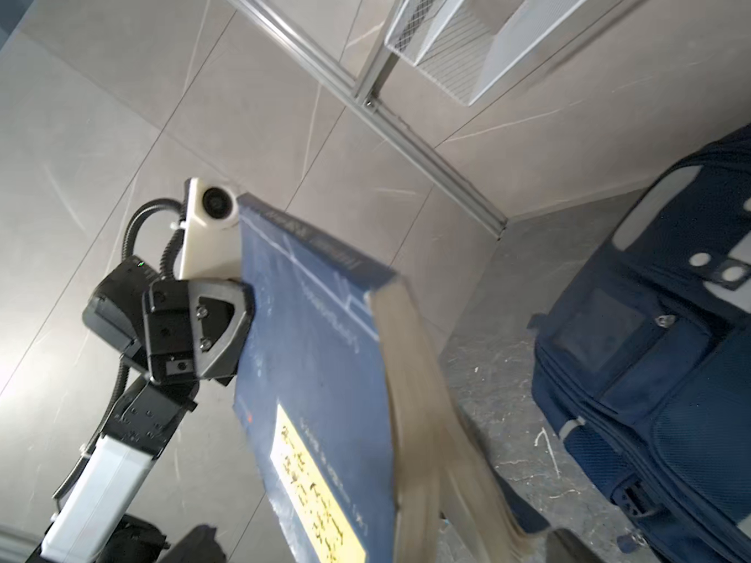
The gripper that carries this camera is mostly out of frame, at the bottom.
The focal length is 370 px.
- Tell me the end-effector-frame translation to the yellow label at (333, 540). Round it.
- 2 cm to the left, 3 cm down, 2 cm forward
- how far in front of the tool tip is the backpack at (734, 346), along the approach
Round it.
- 19 cm
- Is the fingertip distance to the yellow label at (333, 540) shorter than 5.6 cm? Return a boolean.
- true
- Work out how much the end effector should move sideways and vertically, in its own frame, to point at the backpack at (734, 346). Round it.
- 26 cm to the right, 5 cm down
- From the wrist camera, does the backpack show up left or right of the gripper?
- right
